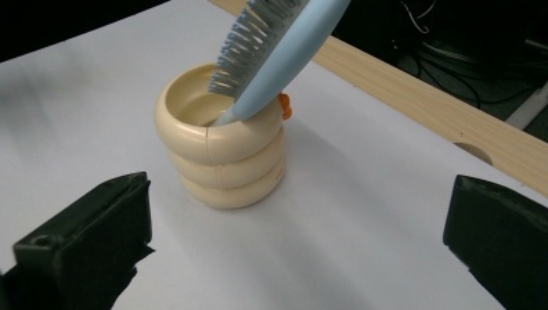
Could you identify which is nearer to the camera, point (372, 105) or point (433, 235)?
point (433, 235)

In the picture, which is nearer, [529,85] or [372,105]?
[372,105]

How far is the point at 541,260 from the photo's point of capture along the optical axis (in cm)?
6.2

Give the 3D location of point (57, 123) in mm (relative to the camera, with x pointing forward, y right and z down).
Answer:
(363, -267, -38)

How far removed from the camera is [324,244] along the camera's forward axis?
0.823 ft

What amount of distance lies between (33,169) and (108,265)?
0.34 m

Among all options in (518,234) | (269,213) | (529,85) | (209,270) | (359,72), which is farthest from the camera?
(529,85)

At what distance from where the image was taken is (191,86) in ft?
0.84

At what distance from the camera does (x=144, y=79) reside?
411 mm

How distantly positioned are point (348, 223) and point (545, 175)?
0.22 meters

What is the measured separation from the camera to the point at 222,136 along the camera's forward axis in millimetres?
204

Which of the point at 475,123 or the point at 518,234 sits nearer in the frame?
the point at 518,234

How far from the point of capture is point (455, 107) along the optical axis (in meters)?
0.38

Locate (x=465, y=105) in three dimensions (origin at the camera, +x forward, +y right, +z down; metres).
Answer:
(0.383, 0.241, -0.062)

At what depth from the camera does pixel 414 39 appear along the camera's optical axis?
153.2 centimetres

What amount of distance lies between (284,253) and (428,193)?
145mm

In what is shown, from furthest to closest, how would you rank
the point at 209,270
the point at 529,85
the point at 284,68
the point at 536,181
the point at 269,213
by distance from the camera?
the point at 529,85 → the point at 536,181 → the point at 269,213 → the point at 209,270 → the point at 284,68

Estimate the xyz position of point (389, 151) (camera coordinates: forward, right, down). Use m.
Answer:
(0.312, 0.119, -0.003)

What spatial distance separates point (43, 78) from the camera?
0.43 metres

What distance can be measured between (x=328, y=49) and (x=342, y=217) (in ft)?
1.01

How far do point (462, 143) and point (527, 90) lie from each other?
55.53 inches

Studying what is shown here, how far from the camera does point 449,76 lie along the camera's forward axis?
4.830 ft

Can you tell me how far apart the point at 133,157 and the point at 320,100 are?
0.733 feet
